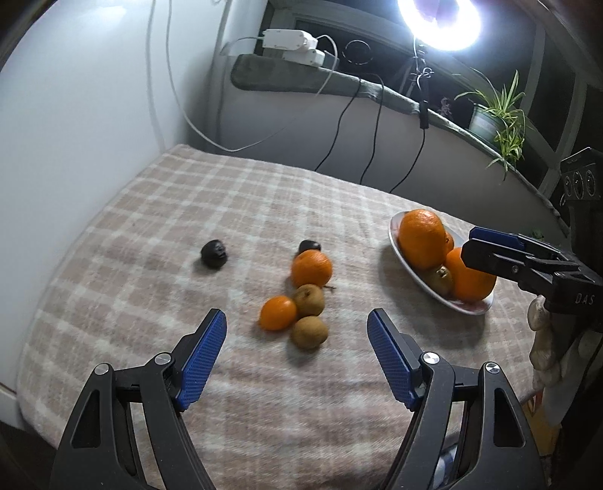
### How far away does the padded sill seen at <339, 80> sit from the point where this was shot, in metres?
Approx. 0.389m.

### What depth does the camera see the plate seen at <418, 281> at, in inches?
Approx. 8.0in.

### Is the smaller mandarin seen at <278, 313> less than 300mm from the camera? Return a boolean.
True

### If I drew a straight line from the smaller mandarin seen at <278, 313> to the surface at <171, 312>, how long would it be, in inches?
Approx. 3.3in.

